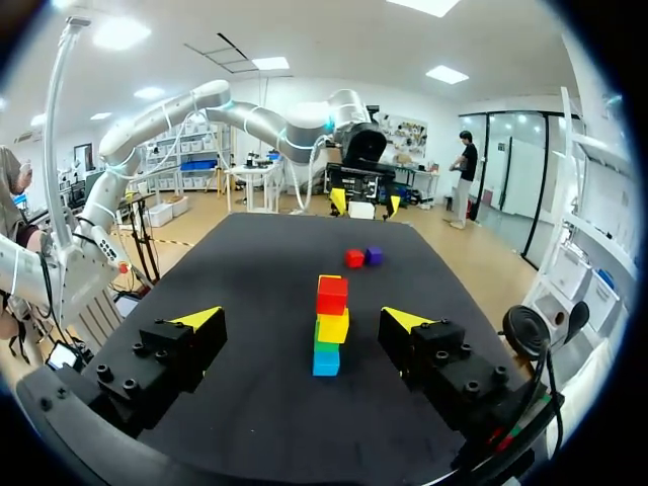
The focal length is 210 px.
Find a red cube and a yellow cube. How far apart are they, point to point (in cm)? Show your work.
Red cube: at (334, 289), depth ≈ 21.6 cm
Yellow cube: at (334, 326), depth ≈ 20.7 cm
Difference across the image ≈ 3.9 cm
Depth difference = 21.6 − 20.7 = 0.9 cm
Straight-line distance = √(difference across the image² + depth difference²) = √(3.9² + 0.9²) = 4.0 cm
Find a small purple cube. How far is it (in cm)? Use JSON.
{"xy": [375, 253], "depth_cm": 48.1}
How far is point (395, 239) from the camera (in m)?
0.625
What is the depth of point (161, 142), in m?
3.836
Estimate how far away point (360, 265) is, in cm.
47.9
